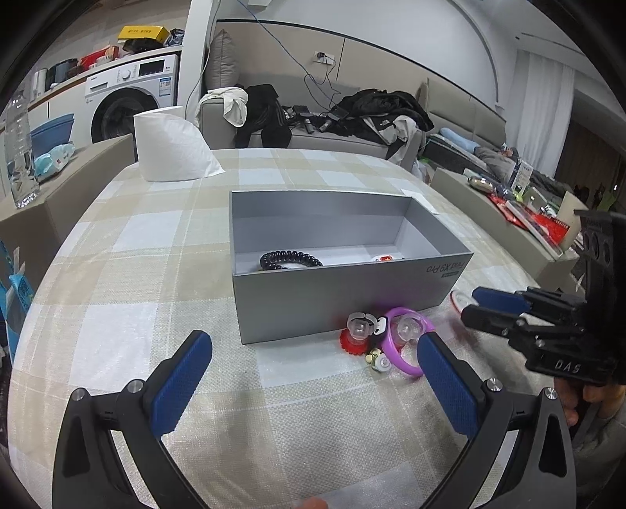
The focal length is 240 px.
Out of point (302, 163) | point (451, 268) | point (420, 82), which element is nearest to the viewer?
point (451, 268)

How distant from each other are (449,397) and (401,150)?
1.55 meters

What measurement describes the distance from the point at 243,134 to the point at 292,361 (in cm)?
117.4

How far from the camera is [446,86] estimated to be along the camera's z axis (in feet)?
5.29

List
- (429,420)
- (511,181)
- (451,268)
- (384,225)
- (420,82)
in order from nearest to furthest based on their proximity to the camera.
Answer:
(429,420)
(451,268)
(384,225)
(511,181)
(420,82)

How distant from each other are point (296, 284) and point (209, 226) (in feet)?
0.55

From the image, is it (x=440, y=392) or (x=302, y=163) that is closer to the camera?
(x=440, y=392)

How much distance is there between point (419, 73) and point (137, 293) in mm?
2599

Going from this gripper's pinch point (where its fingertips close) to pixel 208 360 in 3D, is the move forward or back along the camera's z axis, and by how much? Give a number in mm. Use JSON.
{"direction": "back", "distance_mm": 29}

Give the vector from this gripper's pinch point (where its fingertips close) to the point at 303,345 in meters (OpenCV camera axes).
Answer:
(-0.006, 0.019, 0.029)

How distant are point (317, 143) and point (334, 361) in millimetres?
1248

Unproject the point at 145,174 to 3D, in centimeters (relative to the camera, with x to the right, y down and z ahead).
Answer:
(-28.5, -15.8, 31.5)

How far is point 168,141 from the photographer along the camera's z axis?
28.9cm

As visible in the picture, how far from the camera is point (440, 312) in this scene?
0.663 ft

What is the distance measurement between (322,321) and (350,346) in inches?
1.07

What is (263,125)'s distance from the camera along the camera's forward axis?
3.568 ft

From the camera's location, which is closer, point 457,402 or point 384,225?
point 457,402

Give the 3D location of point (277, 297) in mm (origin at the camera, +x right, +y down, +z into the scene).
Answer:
(-19, 16, 129)

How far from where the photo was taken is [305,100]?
145.4cm

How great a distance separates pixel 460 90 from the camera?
166.4 centimetres

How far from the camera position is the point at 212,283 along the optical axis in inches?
7.36

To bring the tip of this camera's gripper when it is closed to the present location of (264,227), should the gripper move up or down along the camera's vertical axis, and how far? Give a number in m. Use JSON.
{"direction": "up", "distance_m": 0.070}

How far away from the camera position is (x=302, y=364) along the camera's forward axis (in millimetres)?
148

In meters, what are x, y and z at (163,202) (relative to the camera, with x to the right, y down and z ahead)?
(-0.203, -0.088, 0.274)

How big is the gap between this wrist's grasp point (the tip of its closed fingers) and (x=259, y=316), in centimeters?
3.2

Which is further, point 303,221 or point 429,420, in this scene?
point 303,221

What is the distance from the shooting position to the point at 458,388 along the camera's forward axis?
0.216ft
